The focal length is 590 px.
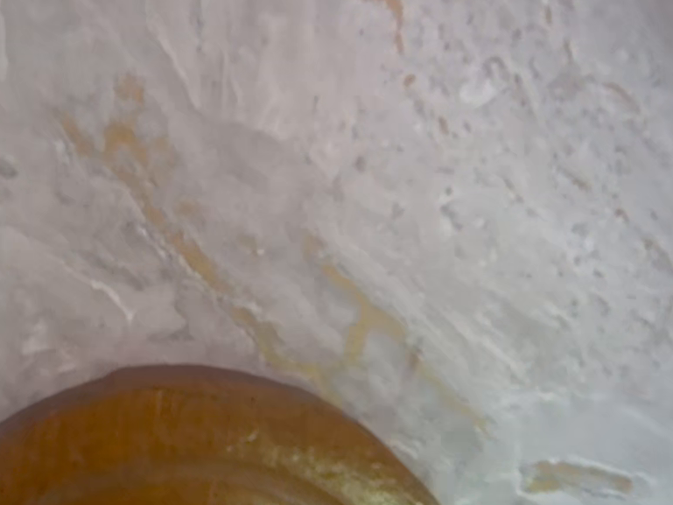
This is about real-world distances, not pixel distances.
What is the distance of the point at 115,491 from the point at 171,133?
0.175 ft

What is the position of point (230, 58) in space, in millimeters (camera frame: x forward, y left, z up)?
(98, 18, 29)

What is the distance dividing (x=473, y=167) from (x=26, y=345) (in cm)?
8.2

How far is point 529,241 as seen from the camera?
12.1 cm

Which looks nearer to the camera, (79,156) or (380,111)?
(79,156)

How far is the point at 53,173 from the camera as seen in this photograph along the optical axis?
0.085 m

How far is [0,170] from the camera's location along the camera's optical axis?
0.268 ft

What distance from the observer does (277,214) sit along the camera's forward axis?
10.1 cm

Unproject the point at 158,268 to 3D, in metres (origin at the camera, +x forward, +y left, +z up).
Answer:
(0.092, 0.029, -0.002)

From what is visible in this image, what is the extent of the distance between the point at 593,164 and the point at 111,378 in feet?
0.308

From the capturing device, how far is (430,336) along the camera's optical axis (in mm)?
112

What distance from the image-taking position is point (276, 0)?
0.101 metres

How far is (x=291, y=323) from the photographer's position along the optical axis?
0.101 meters

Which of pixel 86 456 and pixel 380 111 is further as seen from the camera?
pixel 380 111

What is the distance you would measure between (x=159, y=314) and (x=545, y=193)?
7.3 centimetres

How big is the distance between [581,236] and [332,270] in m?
0.048

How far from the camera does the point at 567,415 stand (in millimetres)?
124

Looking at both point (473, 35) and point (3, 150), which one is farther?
point (473, 35)

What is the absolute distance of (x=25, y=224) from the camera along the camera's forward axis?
0.083 metres

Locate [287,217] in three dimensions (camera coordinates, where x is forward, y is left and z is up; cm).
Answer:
(10.1, 0.9, 0.5)
